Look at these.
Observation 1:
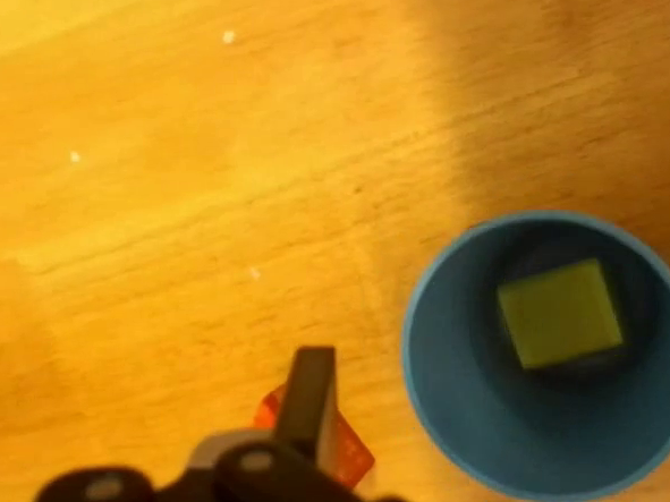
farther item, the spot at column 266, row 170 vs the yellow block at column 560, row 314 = spot at column 266, row 170
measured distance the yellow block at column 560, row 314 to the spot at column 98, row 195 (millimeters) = 201
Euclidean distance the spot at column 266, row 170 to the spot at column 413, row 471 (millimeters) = 128
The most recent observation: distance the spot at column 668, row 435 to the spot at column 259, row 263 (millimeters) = 181
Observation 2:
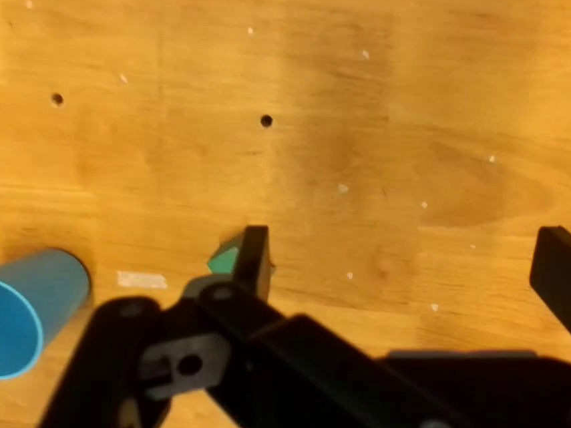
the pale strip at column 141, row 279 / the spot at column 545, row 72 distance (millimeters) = 343
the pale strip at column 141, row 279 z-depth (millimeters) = 411
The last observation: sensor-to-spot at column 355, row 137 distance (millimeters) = 356
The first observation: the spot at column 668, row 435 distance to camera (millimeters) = 187
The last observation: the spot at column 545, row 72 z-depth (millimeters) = 326
